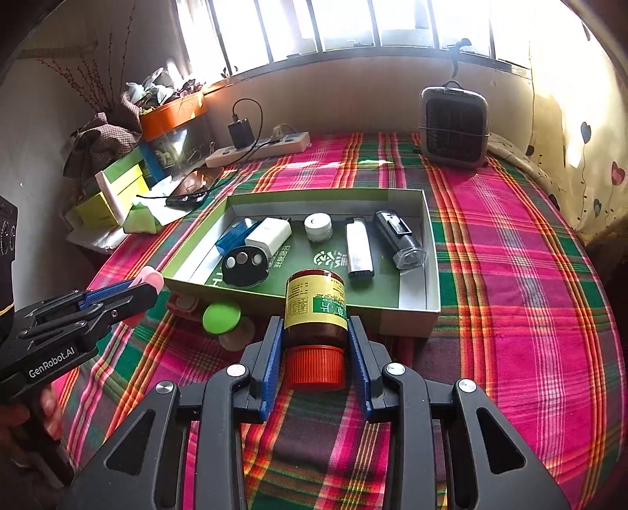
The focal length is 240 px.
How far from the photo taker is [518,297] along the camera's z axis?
0.502ft

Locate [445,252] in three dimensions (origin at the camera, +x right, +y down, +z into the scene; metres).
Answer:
(0.127, -0.010, 0.207)

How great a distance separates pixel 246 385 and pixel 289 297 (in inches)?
2.03

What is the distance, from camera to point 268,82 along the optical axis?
0.501 meters

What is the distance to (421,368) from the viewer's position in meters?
0.141

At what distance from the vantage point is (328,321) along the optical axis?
0.339ft

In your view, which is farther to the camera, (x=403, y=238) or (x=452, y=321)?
(x=403, y=238)

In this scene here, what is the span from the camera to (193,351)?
18.1cm

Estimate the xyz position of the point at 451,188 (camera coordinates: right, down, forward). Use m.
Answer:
(0.191, -0.103, 0.282)

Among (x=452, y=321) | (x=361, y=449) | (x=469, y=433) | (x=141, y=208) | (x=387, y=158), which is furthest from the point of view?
(x=387, y=158)

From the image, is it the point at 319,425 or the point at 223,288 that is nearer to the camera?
the point at 319,425

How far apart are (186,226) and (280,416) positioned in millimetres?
311

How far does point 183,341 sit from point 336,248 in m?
0.171

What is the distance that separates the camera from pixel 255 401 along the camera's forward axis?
0.069 metres

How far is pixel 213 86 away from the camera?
546mm

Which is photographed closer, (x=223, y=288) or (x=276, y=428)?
(x=276, y=428)

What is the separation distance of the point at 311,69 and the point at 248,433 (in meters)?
0.670

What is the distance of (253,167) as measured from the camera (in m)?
0.459

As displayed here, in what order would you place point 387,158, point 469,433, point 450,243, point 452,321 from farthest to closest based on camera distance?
point 387,158
point 450,243
point 452,321
point 469,433

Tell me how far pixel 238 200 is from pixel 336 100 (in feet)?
1.314

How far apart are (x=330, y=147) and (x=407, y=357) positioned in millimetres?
434

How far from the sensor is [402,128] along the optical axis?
1.575ft

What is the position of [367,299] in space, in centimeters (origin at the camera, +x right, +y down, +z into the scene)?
(4.4, 2.9, 18.8)
